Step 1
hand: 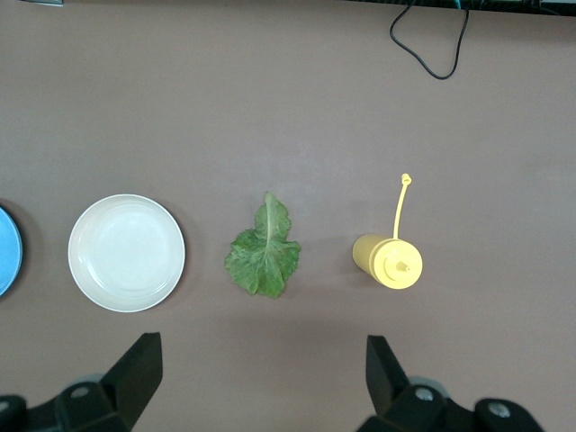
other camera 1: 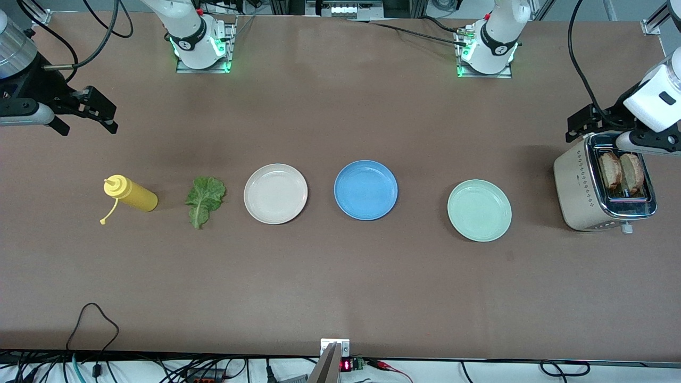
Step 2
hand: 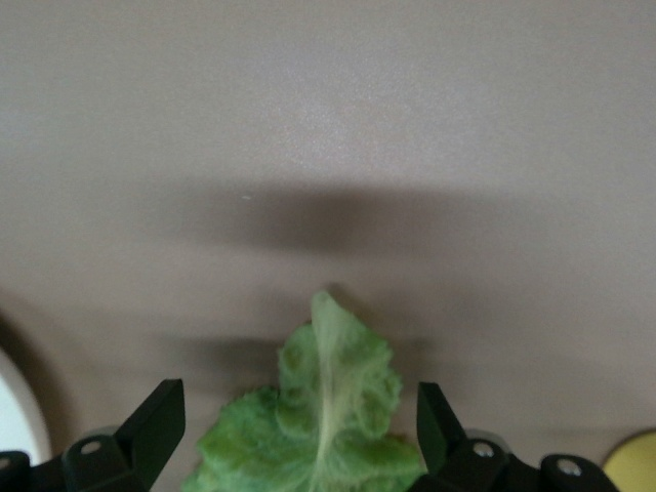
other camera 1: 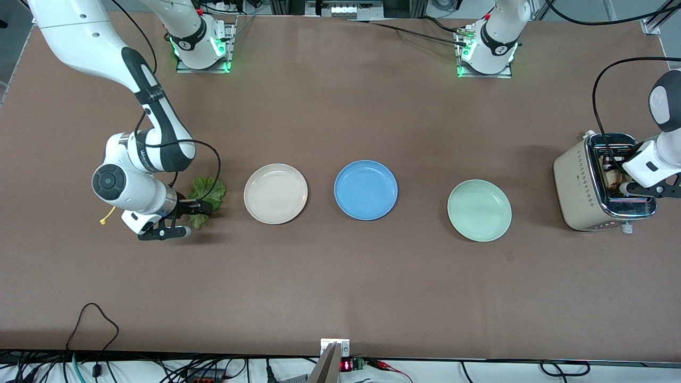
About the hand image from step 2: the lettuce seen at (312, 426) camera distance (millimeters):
192
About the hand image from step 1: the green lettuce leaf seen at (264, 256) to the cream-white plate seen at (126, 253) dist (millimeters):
239
